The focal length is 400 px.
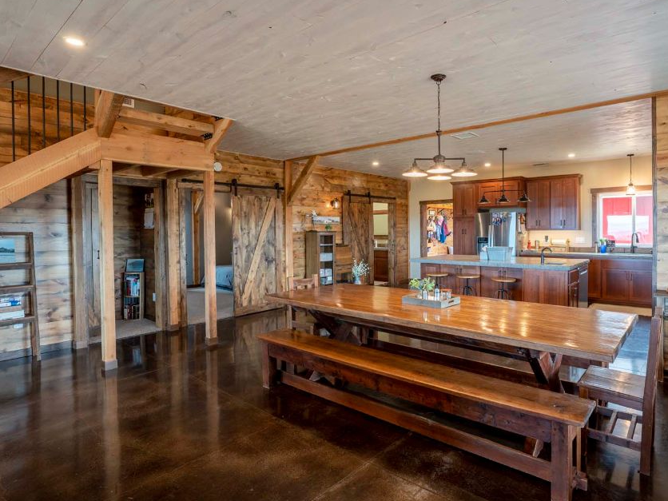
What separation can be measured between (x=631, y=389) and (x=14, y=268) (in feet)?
20.0

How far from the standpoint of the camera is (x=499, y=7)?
2221 mm

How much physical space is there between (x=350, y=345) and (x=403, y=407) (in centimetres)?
67

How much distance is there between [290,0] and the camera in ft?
7.62

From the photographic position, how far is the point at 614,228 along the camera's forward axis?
7.45 metres

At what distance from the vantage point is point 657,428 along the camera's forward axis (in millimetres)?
2670

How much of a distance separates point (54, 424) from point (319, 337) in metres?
2.07

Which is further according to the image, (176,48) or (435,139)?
(435,139)

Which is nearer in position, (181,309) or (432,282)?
(432,282)

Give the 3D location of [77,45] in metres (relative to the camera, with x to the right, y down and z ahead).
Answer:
(-1.81, -1.48, 3.10)

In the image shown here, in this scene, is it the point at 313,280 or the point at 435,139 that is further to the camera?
the point at 435,139

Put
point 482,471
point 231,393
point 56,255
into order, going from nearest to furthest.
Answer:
point 482,471 < point 231,393 < point 56,255

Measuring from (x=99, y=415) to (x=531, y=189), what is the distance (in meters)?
8.28

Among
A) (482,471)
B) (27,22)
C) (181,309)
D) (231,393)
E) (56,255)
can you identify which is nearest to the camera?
(482,471)

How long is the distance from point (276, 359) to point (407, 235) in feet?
23.5

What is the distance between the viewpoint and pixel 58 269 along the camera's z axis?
17.7 ft

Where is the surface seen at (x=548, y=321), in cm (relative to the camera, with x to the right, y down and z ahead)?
(148, 49, 257)

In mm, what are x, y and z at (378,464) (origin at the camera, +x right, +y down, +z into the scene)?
(302, 1349, 2554)

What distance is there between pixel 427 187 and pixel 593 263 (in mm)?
4361

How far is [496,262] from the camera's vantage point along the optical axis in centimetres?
585

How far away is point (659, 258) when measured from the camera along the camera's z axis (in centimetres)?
354

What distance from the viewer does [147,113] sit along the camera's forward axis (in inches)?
178

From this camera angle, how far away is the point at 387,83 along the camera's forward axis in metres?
3.57
